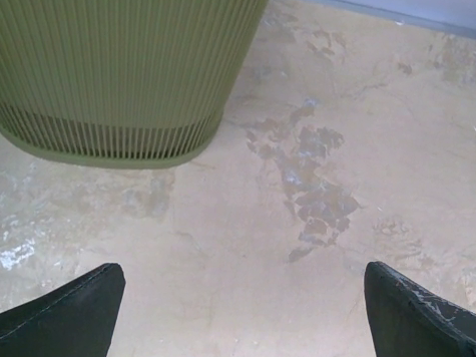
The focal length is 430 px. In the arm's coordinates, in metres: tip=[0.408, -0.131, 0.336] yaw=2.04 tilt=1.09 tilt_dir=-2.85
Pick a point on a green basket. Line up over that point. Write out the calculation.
Green basket: pixel (102, 39)
Spot straight below the gripper: (157, 287)
Error right in the picture ≈ -0.059 m
Error up in the picture ≈ 0.132 m
Picture right, in the arm's axes = (cos(yaw), sin(yaw)) = (cos(2.04), sin(2.04)) = (-0.452, 0.892)
Picture up, in the arm's axes = (-sin(yaw), cos(yaw)) = (-0.892, -0.452)
Move = error right · picture right + error up · picture up = -0.059 · (-0.452, 0.892) + 0.132 · (-0.892, -0.452) = (-0.091, -0.112) m
Target = tip + move = (0.408, -0.131) + (-0.091, -0.112) = (0.317, -0.243) m
Length of the move = √((-0.091)² + (-0.112)²) = 0.144 m
Lined up before moving (within 0.02 m)? 0.144 ≥ 0.02, so no
